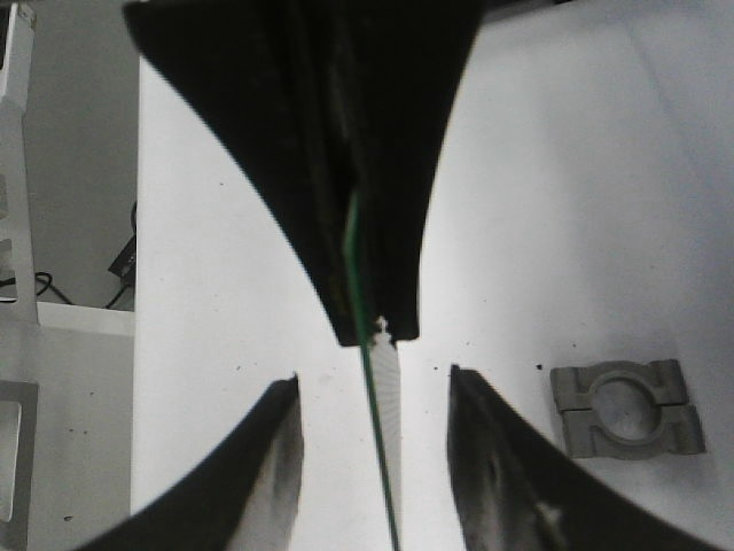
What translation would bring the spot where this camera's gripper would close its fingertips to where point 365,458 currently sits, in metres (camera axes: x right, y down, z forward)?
(-0.002, 0.060, 0.148)

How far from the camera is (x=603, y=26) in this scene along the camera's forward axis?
0.330 metres

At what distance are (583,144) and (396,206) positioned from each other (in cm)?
24.1

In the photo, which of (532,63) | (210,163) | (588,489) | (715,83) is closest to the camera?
(588,489)

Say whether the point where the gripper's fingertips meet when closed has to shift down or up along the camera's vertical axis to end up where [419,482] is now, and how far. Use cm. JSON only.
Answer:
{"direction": "down", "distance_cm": 6.7}

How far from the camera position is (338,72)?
0.087m

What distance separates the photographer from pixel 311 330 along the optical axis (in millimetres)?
297

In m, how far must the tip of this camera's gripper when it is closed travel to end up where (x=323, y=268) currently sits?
0.034

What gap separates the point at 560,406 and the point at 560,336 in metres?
0.037

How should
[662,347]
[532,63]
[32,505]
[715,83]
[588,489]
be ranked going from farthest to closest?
1. [32,505]
2. [532,63]
3. [715,83]
4. [662,347]
5. [588,489]

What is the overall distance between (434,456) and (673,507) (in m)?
0.098

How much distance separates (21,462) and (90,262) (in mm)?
817

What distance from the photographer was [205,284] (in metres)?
0.322

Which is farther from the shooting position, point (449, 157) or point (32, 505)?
point (32, 505)

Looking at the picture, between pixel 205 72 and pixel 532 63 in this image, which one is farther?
pixel 532 63

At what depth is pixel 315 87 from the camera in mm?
90

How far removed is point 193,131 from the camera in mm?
369

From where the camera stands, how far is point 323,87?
91 millimetres

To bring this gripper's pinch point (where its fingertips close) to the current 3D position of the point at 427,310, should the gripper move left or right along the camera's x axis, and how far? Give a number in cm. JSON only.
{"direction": "right", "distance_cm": 2.9}

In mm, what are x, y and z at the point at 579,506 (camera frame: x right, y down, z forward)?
(26, 29, 68)

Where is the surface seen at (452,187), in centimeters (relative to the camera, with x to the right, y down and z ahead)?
(4.9, -4.1, 31.1)

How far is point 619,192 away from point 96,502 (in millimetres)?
583

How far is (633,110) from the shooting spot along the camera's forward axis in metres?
0.304

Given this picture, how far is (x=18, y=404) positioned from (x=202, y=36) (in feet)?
1.937

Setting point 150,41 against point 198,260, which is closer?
point 150,41

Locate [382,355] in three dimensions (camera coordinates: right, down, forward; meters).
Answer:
(0.004, 0.019, 0.118)

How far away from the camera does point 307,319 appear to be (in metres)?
0.299
